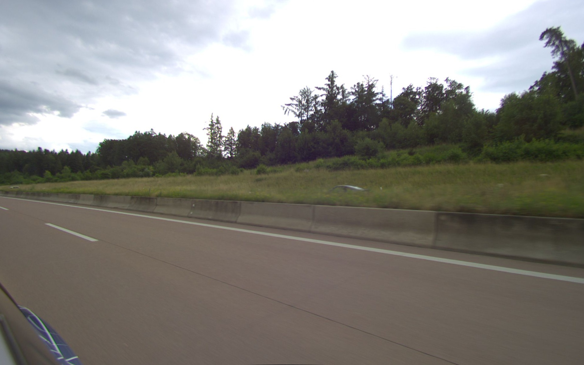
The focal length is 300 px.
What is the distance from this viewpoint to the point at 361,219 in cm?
813

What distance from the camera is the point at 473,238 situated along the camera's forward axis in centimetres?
638

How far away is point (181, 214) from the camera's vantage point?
46.3 feet

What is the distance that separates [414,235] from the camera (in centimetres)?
704

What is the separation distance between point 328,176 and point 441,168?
14678 mm

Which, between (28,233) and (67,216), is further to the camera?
(67,216)

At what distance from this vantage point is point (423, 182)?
105 ft

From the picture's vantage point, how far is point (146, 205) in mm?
16961

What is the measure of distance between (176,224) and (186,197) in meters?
3.06

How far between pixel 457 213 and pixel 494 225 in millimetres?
705

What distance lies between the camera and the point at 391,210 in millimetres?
7625

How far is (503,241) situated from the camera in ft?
19.7

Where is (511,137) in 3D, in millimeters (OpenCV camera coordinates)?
(28995, -5593, 39293)

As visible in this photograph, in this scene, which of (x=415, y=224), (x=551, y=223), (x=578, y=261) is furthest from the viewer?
(x=415, y=224)

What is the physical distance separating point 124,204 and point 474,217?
19.1 meters

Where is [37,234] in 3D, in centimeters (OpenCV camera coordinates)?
(-784, 162, 951)

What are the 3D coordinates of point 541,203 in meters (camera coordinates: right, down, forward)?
(5.01, 0.42, 5.99)

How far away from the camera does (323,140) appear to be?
227 ft

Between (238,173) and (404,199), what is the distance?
53.6 m

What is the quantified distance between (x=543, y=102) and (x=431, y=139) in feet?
61.4

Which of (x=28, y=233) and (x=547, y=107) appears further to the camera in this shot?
(x=547, y=107)

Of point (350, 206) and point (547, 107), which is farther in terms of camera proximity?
point (547, 107)

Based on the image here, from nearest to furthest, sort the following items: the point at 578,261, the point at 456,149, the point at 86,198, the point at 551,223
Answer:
1. the point at 578,261
2. the point at 551,223
3. the point at 86,198
4. the point at 456,149
